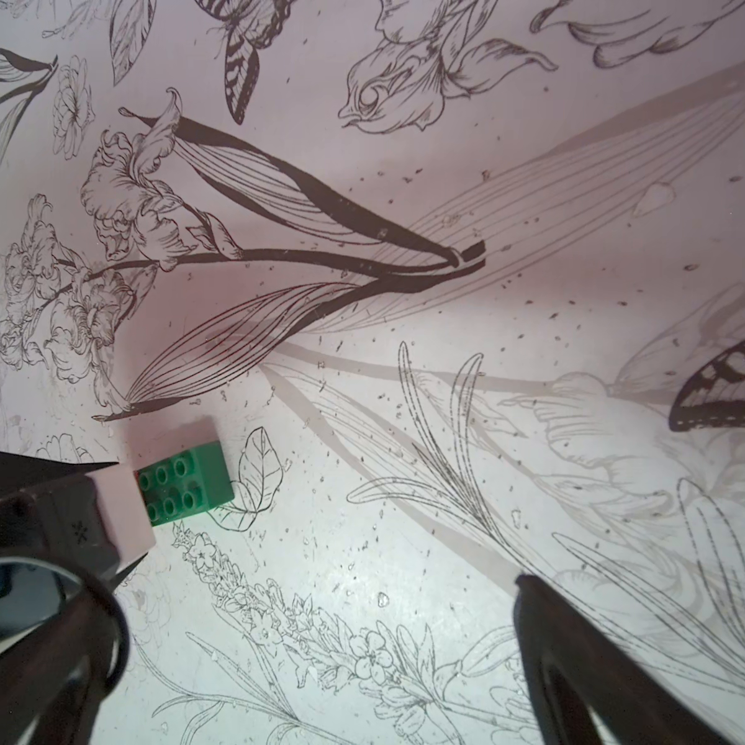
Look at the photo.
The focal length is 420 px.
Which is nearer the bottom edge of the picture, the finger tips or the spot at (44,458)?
the finger tips
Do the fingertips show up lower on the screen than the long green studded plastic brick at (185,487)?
yes
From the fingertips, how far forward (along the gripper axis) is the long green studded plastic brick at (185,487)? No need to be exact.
approx. 11 centimeters
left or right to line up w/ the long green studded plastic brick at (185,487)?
left
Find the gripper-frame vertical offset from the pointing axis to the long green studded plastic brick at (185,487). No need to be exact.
7 centimeters down
